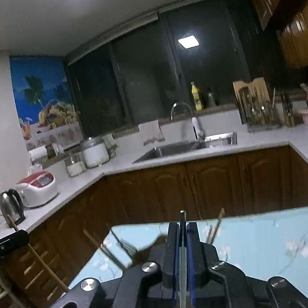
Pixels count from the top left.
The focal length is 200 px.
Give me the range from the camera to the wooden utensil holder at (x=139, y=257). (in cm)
Around 33.4 cm.
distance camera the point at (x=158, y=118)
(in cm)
Its depth is about 205.6 cm.
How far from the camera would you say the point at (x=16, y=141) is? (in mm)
The point at (x=16, y=141) sits about 1446 mm away.
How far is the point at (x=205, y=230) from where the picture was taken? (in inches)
Roughly 21.9 in from the viewpoint.
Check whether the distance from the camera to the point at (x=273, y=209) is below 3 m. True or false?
True.
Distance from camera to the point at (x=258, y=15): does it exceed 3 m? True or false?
False.
